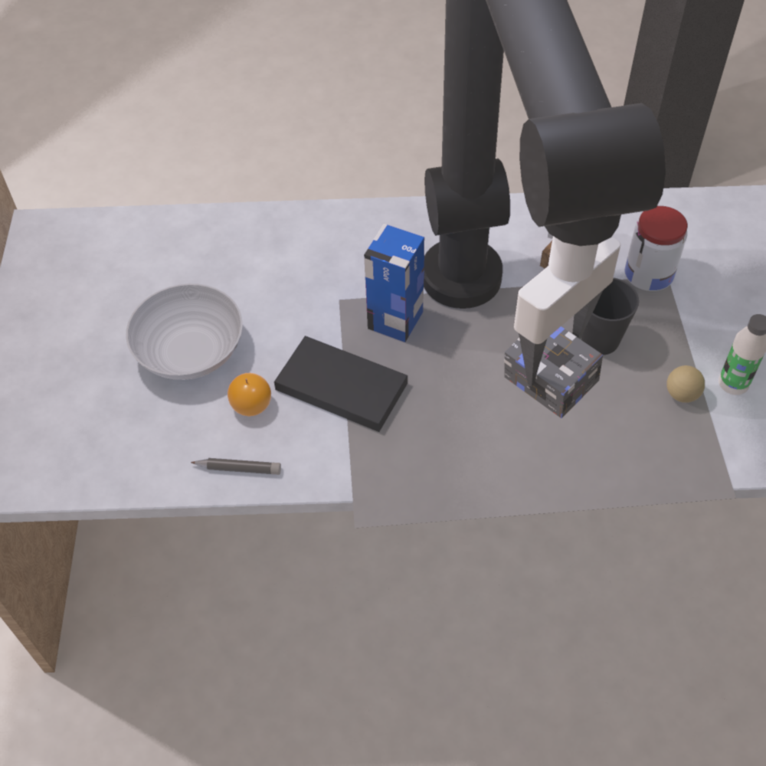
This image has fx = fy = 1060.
1. Could you estimate how far the bottle at [744, 357] is from the camera?
1.56 metres
2. Find the depth of the jar at [656, 248].
1.67 metres
3. Which one is farther, camera-wise: the box at [557, 371] or the point at [189, 606]?
the point at [189, 606]
4. What's the depth to the point at [487, 25]?
1.34 metres
5. Any idea how far the point at [471, 728] is from the box at [557, 371]?
0.98 metres
